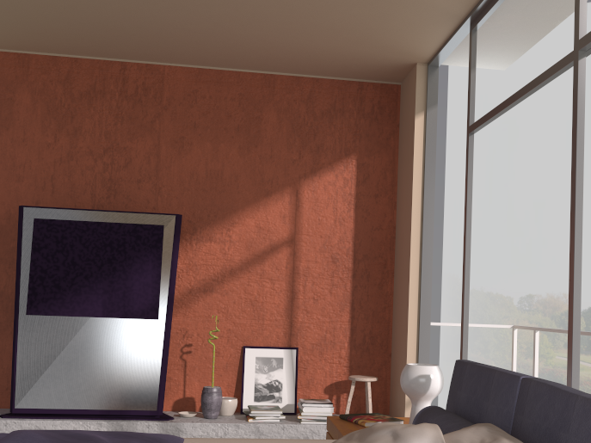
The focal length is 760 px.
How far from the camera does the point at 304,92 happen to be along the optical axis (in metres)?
6.63

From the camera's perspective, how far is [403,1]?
494 cm

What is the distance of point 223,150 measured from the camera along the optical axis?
6523 millimetres

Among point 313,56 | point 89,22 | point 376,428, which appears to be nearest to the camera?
point 376,428

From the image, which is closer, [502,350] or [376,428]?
[376,428]

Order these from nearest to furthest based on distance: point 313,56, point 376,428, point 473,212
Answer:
point 376,428, point 313,56, point 473,212

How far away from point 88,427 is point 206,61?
304 centimetres

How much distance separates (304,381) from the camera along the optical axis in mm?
6379

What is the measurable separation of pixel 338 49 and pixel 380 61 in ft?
1.37

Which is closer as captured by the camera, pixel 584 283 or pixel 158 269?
pixel 158 269

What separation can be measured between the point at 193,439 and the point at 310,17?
3107mm

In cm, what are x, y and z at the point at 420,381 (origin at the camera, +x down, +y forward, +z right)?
(80, 373, 62)

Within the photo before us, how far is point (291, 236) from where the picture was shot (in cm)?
649

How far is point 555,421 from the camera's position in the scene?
238 cm

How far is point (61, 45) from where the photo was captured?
625 centimetres

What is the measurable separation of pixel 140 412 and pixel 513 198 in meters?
18.9

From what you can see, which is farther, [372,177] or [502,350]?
[502,350]

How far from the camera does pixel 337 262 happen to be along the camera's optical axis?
21.3 ft

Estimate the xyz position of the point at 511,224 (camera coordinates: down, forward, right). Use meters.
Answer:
(0.10, 22.84, 6.57)

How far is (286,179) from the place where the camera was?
21.5 ft

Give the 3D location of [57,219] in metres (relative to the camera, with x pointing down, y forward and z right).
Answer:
(-0.01, 5.96, -1.81)

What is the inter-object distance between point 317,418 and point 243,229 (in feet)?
5.58

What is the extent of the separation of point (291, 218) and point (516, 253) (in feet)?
57.4
